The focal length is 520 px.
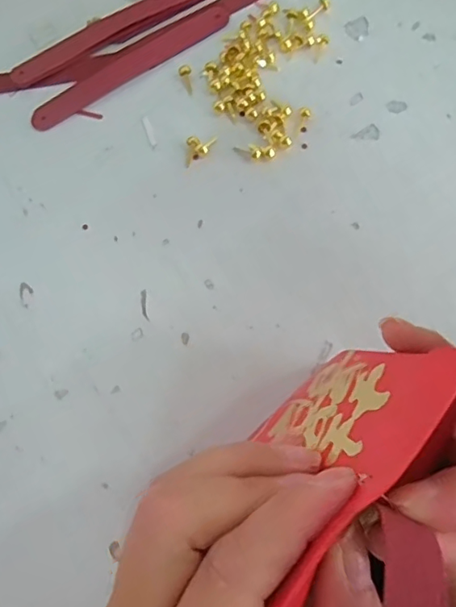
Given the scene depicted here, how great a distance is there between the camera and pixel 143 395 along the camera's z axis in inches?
9.75

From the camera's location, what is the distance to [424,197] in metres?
0.272

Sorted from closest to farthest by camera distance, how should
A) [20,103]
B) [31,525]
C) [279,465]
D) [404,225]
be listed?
[279,465] → [31,525] → [404,225] → [20,103]

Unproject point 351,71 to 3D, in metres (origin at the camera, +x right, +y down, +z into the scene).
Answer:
(0.071, -0.133, 0.295)

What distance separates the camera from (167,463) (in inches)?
9.38

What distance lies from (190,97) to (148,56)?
39 mm

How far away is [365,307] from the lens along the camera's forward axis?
256mm

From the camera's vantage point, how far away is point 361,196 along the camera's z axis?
273mm

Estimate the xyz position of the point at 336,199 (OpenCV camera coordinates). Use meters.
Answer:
(0.057, -0.055, 0.274)

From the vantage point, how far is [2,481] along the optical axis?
23.7cm

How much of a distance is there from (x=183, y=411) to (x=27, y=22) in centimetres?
25.5

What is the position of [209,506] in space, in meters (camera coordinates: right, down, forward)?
(-0.005, 0.051, 0.132)

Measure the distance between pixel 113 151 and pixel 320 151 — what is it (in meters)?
0.114

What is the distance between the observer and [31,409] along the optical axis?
24.6 cm

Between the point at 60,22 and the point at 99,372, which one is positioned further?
the point at 60,22

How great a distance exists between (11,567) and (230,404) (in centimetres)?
11.9

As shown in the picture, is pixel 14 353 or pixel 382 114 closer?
pixel 14 353

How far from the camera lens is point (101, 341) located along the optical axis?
25.5 centimetres

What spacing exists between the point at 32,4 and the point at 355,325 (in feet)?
0.908

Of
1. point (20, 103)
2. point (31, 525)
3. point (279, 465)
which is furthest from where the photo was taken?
point (20, 103)

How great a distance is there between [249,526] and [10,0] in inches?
13.45

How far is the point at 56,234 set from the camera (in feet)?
0.891

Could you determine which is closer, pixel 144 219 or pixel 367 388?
pixel 367 388
